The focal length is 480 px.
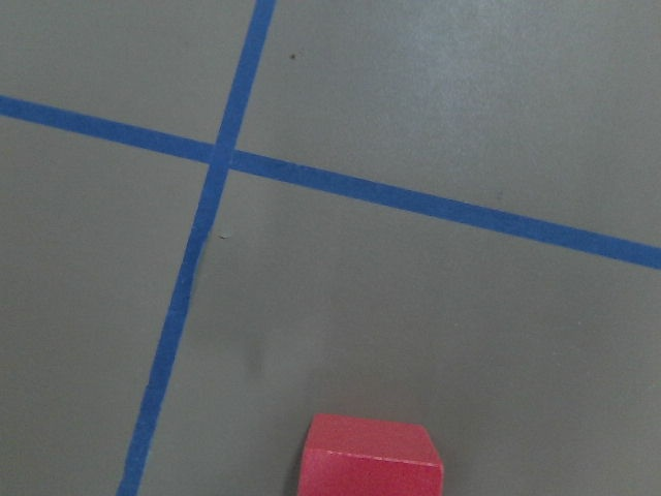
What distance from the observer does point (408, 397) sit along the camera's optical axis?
0.222 m

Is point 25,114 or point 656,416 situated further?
point 25,114

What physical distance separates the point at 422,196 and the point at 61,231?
0.584 feet

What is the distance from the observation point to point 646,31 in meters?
0.228

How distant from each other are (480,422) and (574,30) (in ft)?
0.630

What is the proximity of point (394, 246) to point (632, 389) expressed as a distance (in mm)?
127

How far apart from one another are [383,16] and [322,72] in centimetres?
4.1

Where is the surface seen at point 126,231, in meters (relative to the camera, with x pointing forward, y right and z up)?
(0.234, -0.100, 0.007)

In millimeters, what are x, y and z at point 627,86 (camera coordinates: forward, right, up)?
(227, 142, 76)

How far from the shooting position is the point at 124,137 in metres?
0.237

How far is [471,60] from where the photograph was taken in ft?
0.757

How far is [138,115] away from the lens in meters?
0.238

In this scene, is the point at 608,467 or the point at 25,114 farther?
the point at 25,114

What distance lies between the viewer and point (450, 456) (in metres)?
0.220

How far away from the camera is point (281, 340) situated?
0.743 feet

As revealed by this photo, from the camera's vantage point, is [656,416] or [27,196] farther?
[27,196]

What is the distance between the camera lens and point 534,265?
22.4cm

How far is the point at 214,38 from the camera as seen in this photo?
239 millimetres

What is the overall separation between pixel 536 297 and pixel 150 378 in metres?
0.187

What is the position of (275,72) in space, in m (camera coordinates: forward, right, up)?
(0.236, -0.027, 0.086)

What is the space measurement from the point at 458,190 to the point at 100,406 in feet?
0.656
